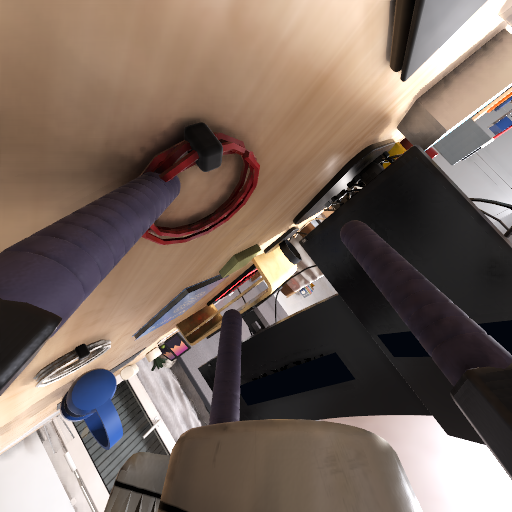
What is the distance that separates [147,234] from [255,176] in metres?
0.08

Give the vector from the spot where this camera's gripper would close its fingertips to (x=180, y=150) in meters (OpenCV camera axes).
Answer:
(-0.032, -0.044, -0.050)

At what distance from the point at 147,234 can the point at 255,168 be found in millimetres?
77

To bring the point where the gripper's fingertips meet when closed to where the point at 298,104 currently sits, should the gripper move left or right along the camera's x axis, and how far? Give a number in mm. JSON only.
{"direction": "right", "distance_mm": 29}

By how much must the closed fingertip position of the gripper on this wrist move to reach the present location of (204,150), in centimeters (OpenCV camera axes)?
(-2.0, -4.2, -5.3)

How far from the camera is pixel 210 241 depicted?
0.24 meters

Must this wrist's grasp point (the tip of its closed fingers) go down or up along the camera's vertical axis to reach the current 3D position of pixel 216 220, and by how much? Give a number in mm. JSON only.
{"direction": "up", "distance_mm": 26}

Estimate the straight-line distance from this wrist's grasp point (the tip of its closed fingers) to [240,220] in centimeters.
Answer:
11.3

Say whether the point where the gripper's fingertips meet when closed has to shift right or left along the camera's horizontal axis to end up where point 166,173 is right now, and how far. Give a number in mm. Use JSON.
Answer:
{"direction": "left", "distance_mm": 38}

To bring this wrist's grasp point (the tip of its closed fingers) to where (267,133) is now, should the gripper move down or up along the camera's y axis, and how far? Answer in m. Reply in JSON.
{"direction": "up", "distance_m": 0.077}

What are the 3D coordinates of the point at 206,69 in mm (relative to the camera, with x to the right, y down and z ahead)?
(-19, -71, 76)

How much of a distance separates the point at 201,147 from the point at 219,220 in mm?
85

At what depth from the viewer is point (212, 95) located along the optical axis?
86mm

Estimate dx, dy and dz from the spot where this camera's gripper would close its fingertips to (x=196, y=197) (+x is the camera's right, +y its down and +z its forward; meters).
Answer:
(-0.040, -0.038, 0.004)

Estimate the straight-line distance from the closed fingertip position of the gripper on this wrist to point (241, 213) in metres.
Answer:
0.10

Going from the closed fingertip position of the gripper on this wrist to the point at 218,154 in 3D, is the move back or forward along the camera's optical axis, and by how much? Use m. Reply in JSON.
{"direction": "back", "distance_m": 0.049}

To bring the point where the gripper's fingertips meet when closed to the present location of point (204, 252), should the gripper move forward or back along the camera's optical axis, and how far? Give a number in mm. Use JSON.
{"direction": "forward", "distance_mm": 123}

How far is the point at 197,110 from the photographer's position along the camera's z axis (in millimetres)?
88

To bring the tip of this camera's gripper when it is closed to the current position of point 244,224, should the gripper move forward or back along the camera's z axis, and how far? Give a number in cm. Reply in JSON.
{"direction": "forward", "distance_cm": 12.8}

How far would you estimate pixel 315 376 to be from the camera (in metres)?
0.64
